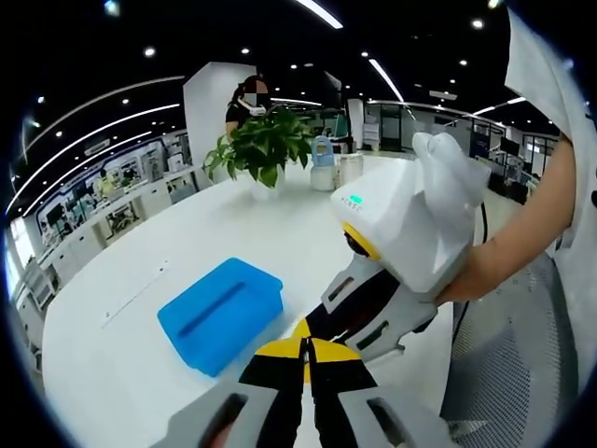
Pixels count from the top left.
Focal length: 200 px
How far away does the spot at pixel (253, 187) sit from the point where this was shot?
71.0 cm
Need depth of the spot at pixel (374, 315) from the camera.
12.5 cm
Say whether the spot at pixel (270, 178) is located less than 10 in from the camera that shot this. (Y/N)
N
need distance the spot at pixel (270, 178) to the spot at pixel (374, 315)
55.1 cm
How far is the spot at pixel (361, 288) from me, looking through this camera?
14.0 cm
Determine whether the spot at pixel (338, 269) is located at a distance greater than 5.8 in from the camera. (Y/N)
Y
